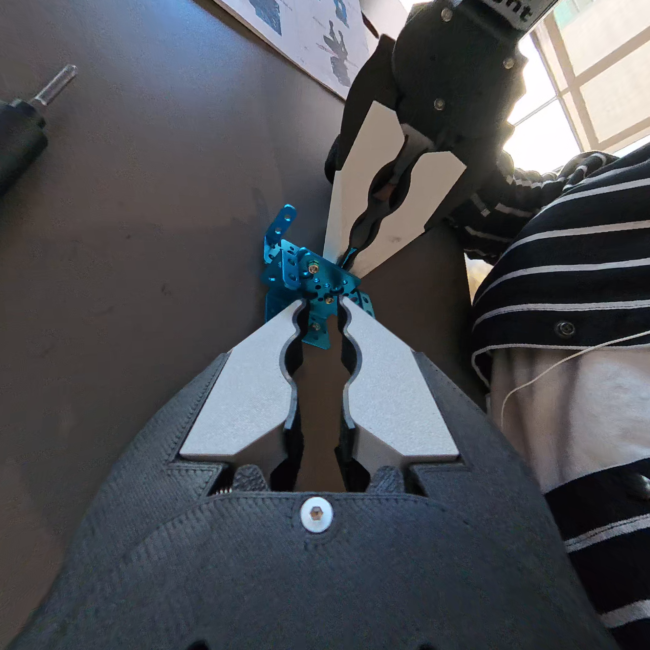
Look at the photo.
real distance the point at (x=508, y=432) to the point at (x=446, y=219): 227 mm
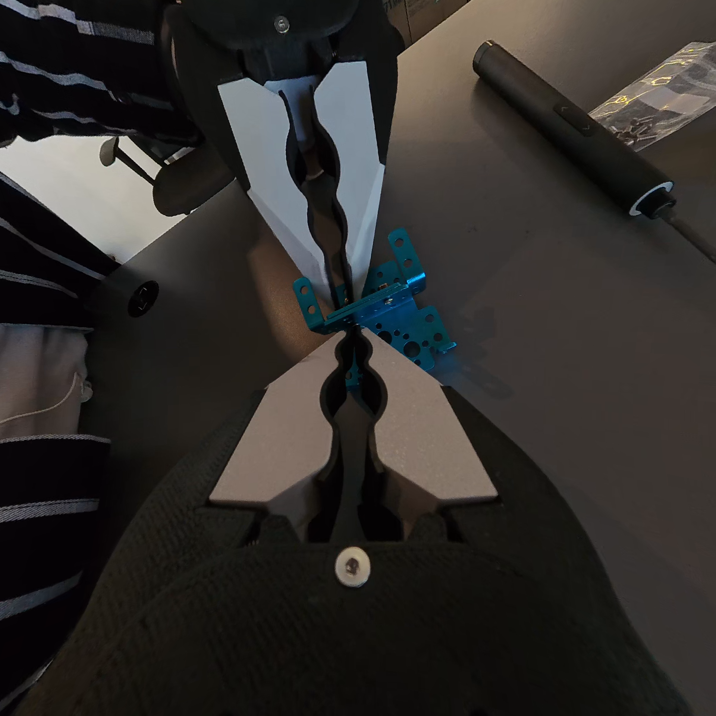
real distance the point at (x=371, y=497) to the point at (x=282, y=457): 77 mm
